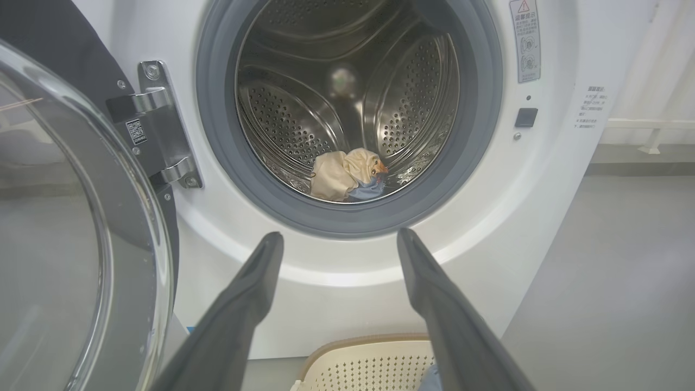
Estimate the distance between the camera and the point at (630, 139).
From where the picture was taken, the point at (630, 139) is about 53.2 in away.
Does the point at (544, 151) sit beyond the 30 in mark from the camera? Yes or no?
No
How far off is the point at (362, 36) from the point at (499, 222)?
The distance from the point at (499, 222) to the point at (362, 36) is 18.9 in.
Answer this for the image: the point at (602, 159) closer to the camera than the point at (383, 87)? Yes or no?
No
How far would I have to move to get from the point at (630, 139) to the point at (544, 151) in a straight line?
distance from the point at (630, 139) to the point at (544, 151) is roughly 65.5 in
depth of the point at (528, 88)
The camera sees the point at (528, 88) at a depth of 11.6 in.
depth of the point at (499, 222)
From the lens, the point at (499, 222) is about 14.4 in away.
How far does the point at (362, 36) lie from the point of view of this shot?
The distance between the lens and the point at (362, 36) is 22.5 in.
